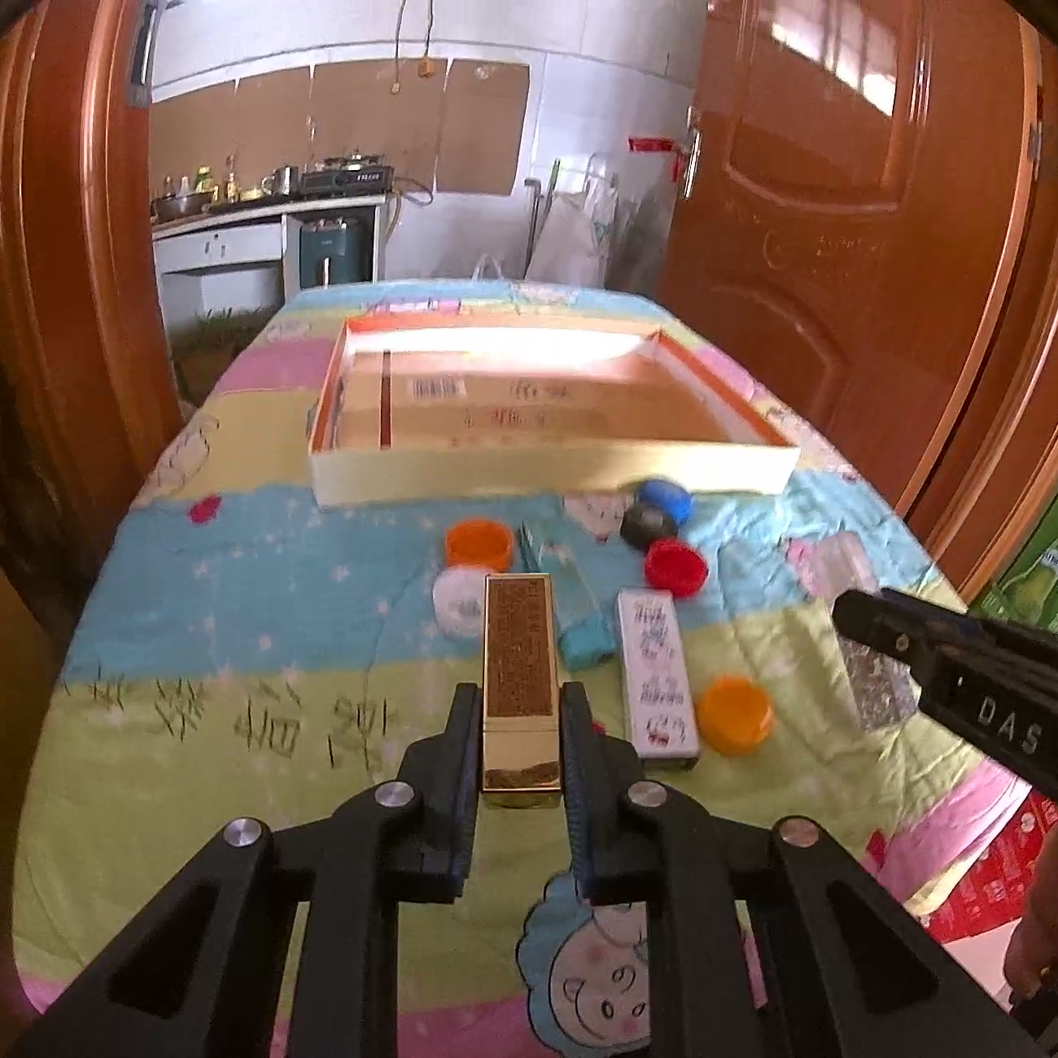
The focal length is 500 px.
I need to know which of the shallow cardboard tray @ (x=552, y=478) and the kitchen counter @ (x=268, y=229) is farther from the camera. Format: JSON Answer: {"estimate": "kitchen counter"}
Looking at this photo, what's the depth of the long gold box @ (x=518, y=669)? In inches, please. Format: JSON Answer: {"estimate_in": 4.6}
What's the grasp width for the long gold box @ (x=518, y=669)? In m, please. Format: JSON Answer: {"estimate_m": 0.018}
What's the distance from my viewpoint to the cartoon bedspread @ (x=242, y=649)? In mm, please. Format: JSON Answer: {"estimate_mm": 176}
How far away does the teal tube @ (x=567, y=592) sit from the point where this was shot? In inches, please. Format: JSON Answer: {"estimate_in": 8.3}
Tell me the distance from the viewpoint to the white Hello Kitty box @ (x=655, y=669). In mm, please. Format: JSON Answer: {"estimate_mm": 185}
